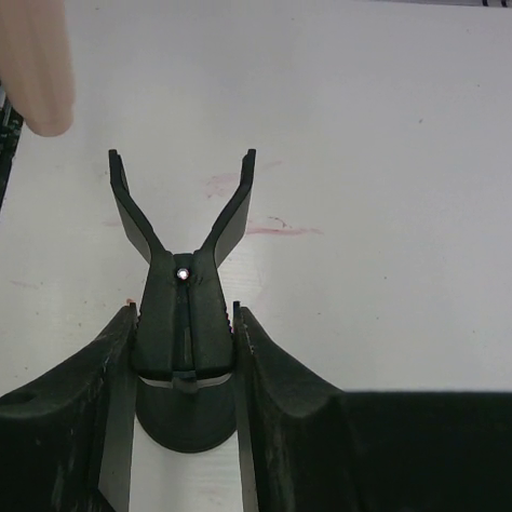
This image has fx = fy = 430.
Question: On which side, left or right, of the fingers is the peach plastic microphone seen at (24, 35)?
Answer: Left.

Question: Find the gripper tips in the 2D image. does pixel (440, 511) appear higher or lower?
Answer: Lower.

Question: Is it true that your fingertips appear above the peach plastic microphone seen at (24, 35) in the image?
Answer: No.

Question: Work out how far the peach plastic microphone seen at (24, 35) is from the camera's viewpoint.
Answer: 14.7 cm.

